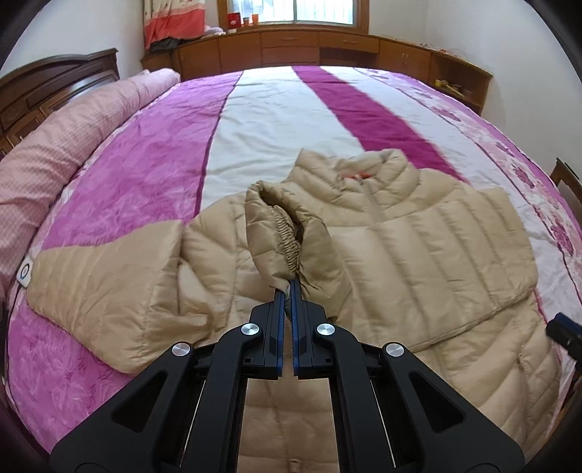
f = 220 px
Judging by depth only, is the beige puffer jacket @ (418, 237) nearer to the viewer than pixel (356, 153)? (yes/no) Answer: Yes
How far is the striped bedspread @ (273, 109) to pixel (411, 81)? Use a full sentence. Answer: The 3D distance between the striped bedspread @ (273, 109) and pixel (411, 81) comes to 107.6 centimetres.
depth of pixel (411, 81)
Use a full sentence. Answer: From the lens, pixel (411, 81) is about 95.1 centimetres away.
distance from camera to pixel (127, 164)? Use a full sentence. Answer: Pixel (127, 164) is at a depth of 39.5 centimetres.
